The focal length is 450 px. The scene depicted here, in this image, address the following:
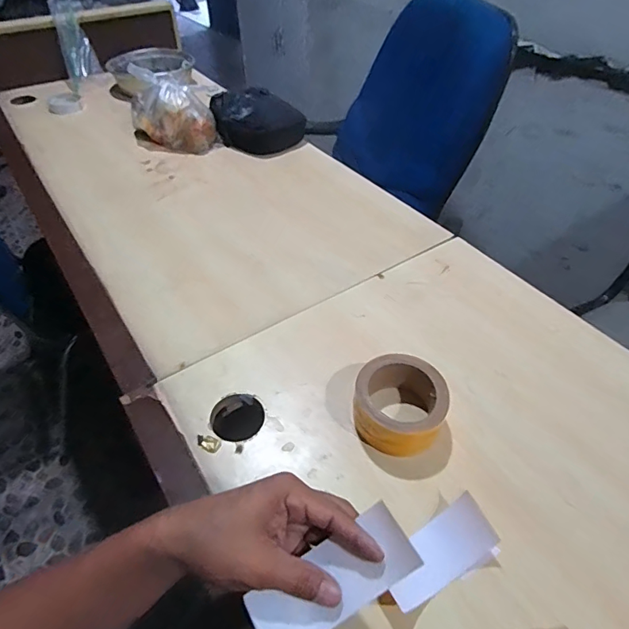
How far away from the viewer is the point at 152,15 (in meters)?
1.410

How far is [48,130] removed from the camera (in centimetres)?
114.3

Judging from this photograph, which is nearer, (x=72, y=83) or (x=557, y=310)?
(x=557, y=310)

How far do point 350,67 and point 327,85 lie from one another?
0.207m

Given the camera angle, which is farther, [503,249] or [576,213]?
[503,249]

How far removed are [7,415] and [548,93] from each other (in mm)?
1965

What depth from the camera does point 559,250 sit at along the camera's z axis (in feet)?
4.690

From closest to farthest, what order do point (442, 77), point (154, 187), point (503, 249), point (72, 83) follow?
point (154, 187)
point (442, 77)
point (72, 83)
point (503, 249)

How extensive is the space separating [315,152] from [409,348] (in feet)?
1.957

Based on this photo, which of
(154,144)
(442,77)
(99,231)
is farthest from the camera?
(442,77)

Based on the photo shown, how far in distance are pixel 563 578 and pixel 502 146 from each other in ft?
4.529

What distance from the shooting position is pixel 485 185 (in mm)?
1553

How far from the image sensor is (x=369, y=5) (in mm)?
1820

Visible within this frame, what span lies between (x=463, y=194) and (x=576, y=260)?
449mm

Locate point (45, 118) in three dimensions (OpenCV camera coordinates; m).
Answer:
(-0.710, -0.519, 1.189)

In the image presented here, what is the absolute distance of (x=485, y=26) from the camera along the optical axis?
1035 mm

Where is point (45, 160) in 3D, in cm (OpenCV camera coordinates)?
(-61.9, -35.4, 103.6)

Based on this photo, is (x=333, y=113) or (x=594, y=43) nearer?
(x=594, y=43)

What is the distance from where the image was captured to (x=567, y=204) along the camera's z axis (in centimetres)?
138.6

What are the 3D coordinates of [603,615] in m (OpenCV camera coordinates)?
(0.249, 0.260, 0.388)

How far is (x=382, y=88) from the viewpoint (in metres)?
1.346

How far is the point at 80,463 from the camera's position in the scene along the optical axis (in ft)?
4.330

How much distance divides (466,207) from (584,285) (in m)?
0.481
